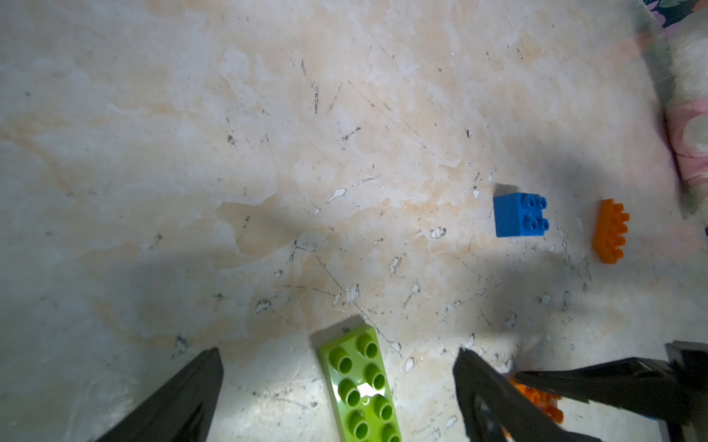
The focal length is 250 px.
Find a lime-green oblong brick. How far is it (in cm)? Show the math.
Location: (357, 382)
Edge pixels: (330, 396), (387, 381)
Size in the image = √((387 - 330)² + (396 - 381)²) = 59 px
True size ≈ 3.1 cm
Distance from the camera = focal length × true size / size in the image = 250 × 3.1 / 59 = 13.1 cm
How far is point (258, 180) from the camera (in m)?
0.130
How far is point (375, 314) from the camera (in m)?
0.150
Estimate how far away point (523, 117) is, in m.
0.239
